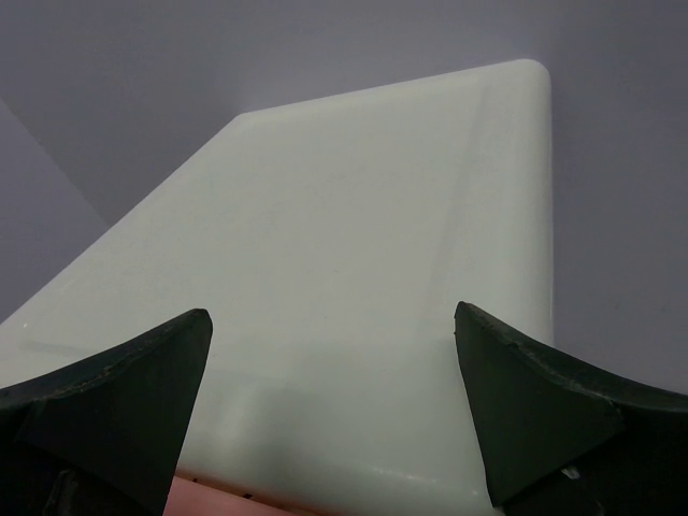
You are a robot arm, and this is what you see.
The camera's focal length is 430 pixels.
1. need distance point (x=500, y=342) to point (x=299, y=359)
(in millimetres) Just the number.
86
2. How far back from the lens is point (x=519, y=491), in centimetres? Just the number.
9.4
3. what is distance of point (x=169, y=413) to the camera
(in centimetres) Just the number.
11.4
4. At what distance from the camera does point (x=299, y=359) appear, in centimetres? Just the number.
16.7
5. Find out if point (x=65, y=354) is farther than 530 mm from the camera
Nope.
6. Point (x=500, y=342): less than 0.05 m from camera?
Nope.
